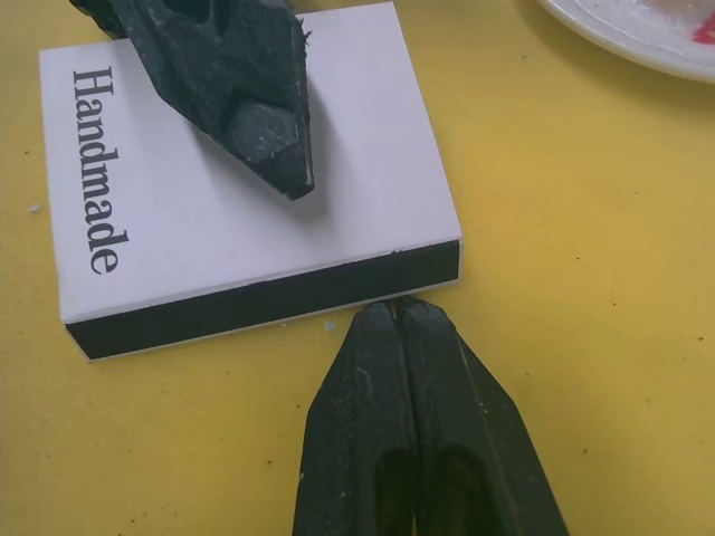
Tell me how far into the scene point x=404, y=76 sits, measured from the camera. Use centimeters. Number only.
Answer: 10.3
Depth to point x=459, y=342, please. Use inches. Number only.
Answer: 3.1
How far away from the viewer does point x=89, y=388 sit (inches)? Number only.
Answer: 3.7
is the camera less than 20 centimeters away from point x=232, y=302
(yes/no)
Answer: yes
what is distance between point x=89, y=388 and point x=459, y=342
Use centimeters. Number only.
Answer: 7.9
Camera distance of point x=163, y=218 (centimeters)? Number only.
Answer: 9.0
